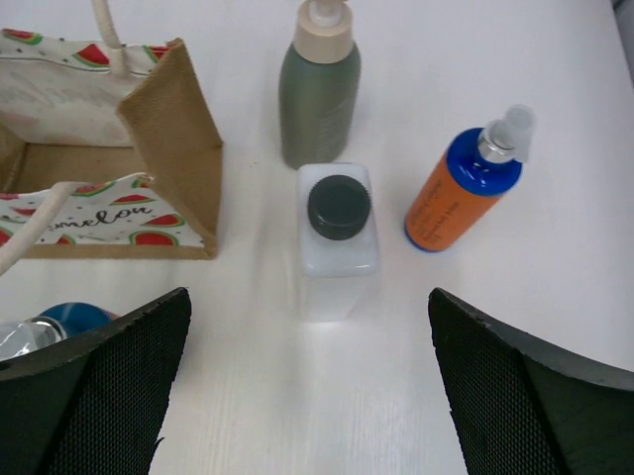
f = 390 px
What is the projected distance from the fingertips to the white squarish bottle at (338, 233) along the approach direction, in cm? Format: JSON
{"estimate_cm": 6.0}
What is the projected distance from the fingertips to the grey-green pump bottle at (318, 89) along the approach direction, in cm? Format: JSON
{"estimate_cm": 21.6}
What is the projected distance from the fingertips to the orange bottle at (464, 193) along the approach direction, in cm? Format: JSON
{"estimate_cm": 13.1}
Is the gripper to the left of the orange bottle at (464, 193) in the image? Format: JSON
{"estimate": true}
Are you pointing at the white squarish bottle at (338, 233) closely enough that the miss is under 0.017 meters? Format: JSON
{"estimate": false}
